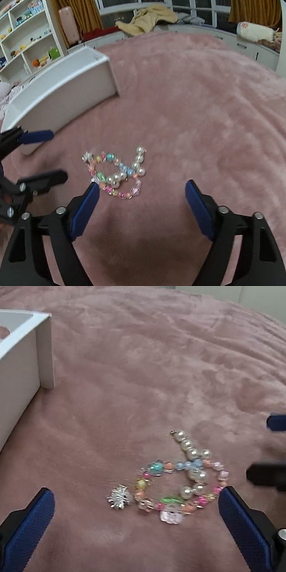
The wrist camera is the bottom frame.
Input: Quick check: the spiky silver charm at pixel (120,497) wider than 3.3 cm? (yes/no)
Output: No
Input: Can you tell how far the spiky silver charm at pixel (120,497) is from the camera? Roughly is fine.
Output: 17 cm
